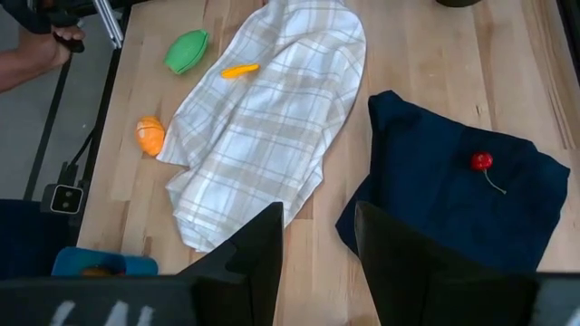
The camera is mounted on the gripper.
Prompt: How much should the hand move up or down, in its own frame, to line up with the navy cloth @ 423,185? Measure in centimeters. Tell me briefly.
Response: Go 8.8 cm down.

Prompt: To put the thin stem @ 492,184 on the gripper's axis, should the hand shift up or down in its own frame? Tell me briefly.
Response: It's down.

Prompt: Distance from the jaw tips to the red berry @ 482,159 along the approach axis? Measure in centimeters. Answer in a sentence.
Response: Along where the gripper points, the separation between its tips and the red berry @ 482,159 is 21.7 cm.

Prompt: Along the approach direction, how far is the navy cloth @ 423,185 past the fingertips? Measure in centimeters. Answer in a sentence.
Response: Depth-wise, along the approach, the navy cloth @ 423,185 lies in front of the fingers by 21.4 cm.

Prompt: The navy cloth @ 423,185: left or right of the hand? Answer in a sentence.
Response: The side of the gripper that the navy cloth @ 423,185 is on is the right.

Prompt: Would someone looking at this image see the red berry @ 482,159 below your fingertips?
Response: No.

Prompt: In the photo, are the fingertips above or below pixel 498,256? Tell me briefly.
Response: The fingertips appear above pixel 498,256 in the photo.

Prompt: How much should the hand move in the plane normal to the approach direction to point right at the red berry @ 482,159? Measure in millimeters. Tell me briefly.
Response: Move 201 mm right and 58 mm down.

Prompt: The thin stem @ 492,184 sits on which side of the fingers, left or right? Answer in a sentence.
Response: The side of the gripper that the thin stem @ 492,184 is on is the right.

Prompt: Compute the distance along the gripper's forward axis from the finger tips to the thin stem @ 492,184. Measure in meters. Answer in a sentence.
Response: The gripper's remaining advance to be level with the thin stem @ 492,184 is 0.209 m.

